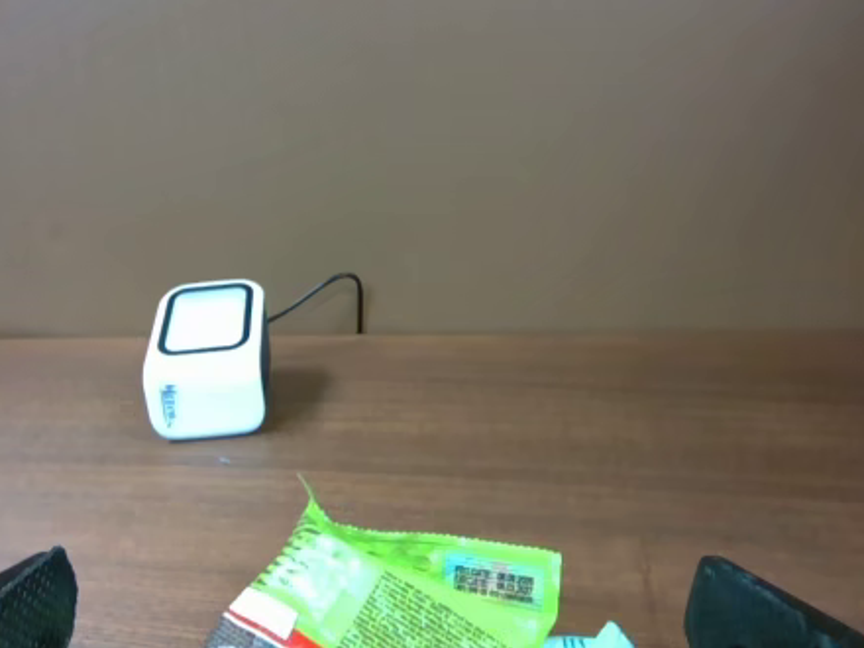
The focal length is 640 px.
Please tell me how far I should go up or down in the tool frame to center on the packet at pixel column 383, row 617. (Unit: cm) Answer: Go 12.6 cm down.
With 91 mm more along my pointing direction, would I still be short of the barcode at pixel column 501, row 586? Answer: yes
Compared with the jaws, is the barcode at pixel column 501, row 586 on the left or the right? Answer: Should be right.
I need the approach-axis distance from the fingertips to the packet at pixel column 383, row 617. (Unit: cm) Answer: 11.1 cm more.
